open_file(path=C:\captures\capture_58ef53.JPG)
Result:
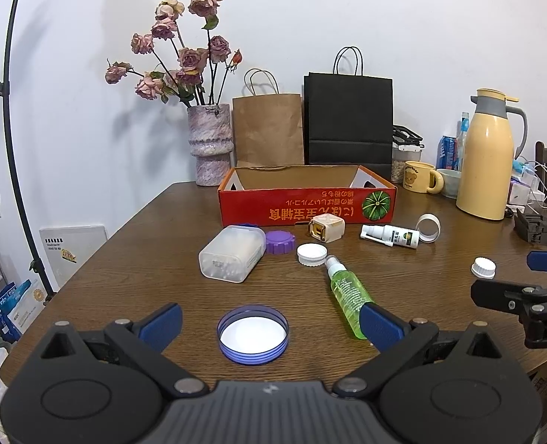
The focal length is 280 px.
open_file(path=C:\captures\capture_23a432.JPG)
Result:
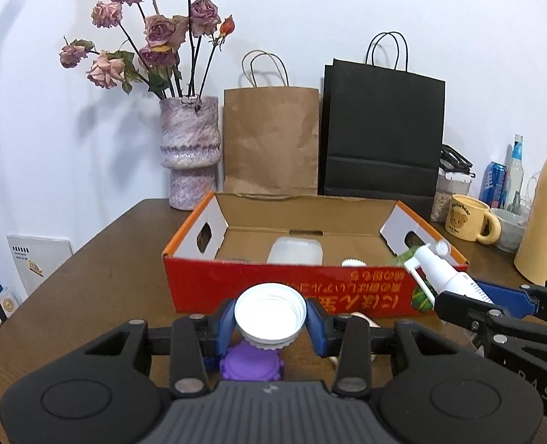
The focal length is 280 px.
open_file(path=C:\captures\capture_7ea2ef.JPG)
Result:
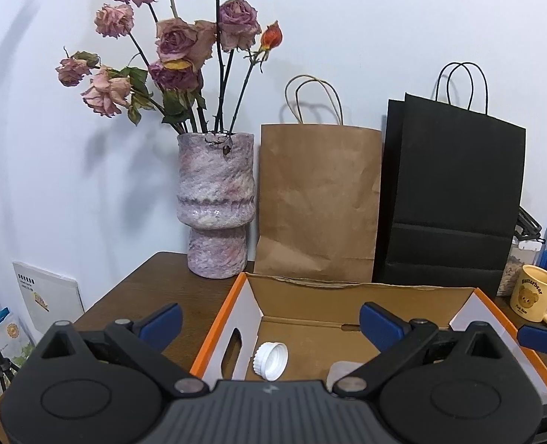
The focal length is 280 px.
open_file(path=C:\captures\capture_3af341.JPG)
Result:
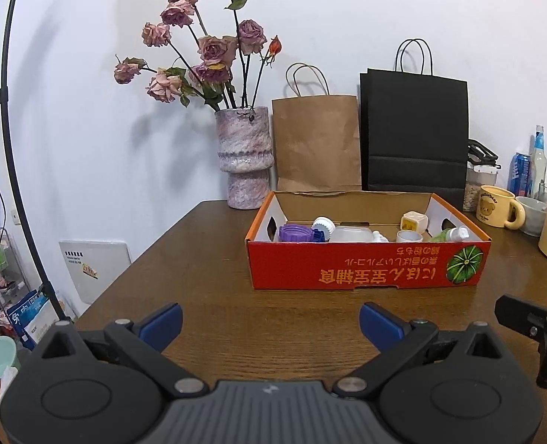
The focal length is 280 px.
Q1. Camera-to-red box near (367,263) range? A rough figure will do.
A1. Its depth is about 0.32 m.

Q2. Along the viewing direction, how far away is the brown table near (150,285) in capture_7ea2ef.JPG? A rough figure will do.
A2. Somewhere near 0.42 m.

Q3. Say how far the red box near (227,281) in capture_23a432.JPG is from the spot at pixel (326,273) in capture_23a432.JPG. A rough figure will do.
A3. Around 0.10 m, point to point.

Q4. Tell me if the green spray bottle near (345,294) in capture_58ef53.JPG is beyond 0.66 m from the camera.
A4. no

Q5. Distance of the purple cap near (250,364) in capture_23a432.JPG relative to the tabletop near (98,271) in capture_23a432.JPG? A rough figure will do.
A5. I'd say 0.28 m.

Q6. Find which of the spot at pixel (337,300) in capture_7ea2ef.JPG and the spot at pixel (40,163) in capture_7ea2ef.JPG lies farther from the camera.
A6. The spot at pixel (40,163) in capture_7ea2ef.JPG is deeper.

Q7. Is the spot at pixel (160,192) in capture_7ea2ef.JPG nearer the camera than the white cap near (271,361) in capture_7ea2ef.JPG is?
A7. no

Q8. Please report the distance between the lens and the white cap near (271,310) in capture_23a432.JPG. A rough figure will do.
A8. About 0.14 m.

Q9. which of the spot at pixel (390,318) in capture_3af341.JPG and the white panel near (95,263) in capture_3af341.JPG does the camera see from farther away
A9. The white panel near (95,263) in capture_3af341.JPG, I'd say.

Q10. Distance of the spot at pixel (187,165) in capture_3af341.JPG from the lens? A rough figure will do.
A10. Looks like 0.78 m.

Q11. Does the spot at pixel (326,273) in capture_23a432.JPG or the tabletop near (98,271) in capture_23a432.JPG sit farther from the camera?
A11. The tabletop near (98,271) in capture_23a432.JPG.

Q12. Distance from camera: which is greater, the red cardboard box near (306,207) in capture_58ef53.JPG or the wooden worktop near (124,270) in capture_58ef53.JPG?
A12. I think the red cardboard box.

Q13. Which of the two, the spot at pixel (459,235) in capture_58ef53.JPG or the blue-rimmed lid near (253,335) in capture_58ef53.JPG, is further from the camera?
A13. The spot at pixel (459,235) in capture_58ef53.JPG sits farther back.

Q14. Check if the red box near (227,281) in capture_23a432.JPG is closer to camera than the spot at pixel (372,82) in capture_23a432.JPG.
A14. yes

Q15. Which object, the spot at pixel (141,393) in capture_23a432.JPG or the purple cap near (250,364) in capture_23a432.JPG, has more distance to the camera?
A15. The purple cap near (250,364) in capture_23a432.JPG is further.

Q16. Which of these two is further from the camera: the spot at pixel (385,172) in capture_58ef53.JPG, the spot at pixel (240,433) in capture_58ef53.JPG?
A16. I'd go with the spot at pixel (385,172) in capture_58ef53.JPG.

